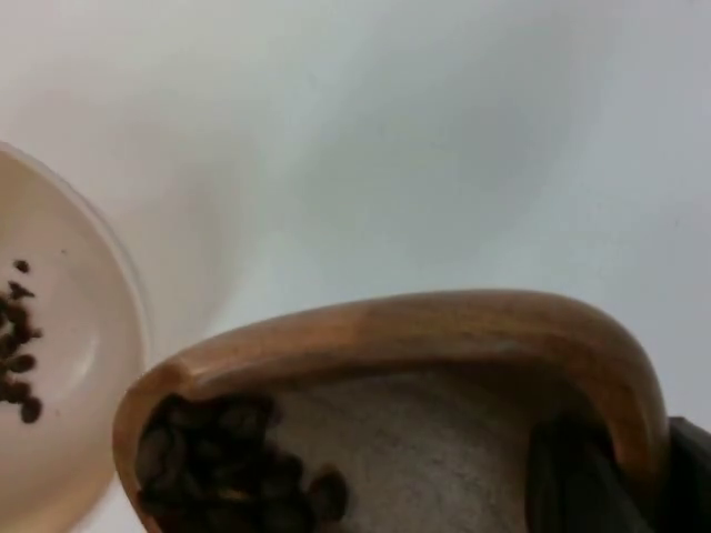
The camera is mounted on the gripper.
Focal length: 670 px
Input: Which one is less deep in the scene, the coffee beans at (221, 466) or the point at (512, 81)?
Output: The coffee beans at (221, 466)
